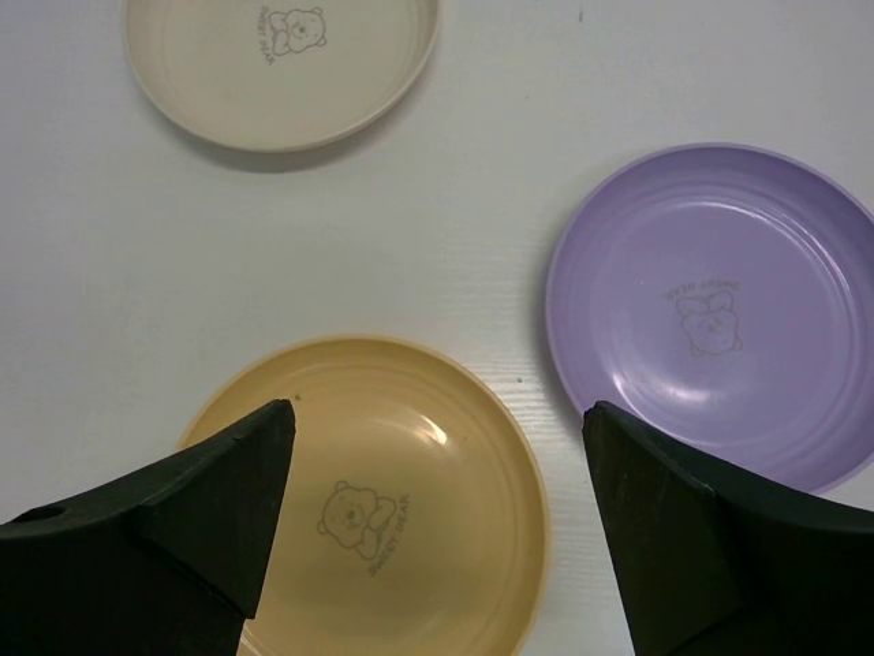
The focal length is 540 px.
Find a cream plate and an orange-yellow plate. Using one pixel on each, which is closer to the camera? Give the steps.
Cream plate: at (279, 62), depth ≈ 34.6 cm
Orange-yellow plate: at (396, 506), depth ≈ 28.7 cm
Compare the depths: 28.7 < 34.6
Closer: orange-yellow plate
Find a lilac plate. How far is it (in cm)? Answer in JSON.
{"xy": [717, 315], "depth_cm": 30.5}
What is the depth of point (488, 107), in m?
0.338
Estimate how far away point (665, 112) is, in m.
0.336
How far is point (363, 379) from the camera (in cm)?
29.8
